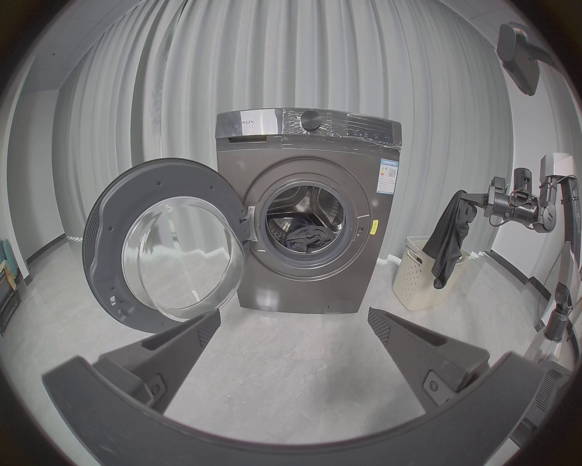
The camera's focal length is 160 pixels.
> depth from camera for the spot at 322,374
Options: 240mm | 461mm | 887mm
461mm
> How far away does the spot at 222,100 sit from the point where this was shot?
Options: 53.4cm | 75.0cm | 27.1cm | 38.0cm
75.0cm
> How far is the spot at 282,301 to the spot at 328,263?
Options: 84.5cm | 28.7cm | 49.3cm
28.7cm
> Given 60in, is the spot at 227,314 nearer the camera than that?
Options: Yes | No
Yes
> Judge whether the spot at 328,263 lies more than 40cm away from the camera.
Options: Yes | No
Yes
